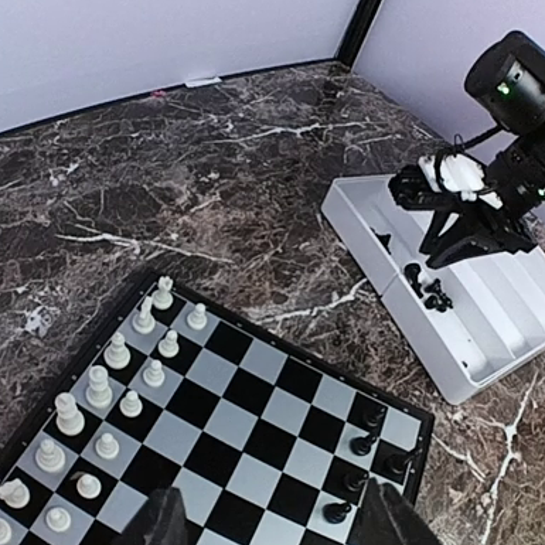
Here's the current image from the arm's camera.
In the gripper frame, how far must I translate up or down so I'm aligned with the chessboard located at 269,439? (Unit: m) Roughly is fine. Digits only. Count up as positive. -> -0.18
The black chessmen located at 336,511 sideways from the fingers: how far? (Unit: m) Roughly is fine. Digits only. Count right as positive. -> +0.05
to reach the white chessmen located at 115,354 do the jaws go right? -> no
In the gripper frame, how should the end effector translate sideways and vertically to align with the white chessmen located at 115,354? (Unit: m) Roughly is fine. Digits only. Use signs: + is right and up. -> -0.11, -0.12
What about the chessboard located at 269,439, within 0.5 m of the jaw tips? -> yes
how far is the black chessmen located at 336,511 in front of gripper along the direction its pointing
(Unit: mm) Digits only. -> 145
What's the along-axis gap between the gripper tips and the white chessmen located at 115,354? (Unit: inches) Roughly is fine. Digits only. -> 8
